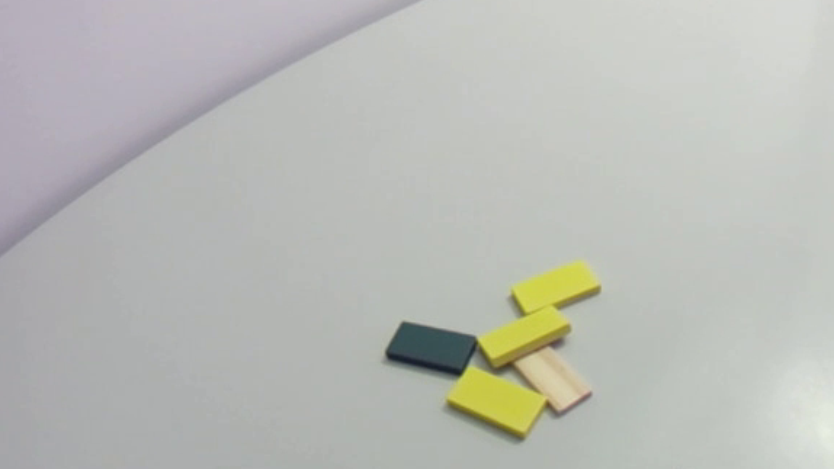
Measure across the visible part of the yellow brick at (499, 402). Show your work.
Actual size ≈ 4.1 cm
Opposite edges: (457, 382), (536, 419)
Size in the image = sqrt((536 - 457)^2 + (419 - 382)^2) = 87 px
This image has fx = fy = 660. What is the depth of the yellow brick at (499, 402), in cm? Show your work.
Distance = focal length * actual size / size in the image = 660 * 4.1 / 87 = 31.1 cm
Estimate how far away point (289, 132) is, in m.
0.499
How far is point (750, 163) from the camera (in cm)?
38.4
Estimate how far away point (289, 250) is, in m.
0.401
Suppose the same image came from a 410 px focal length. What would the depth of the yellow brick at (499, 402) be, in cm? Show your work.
Distance = focal length * actual size / size in the image = 410 * 4.1 / 87 = 19.3 cm
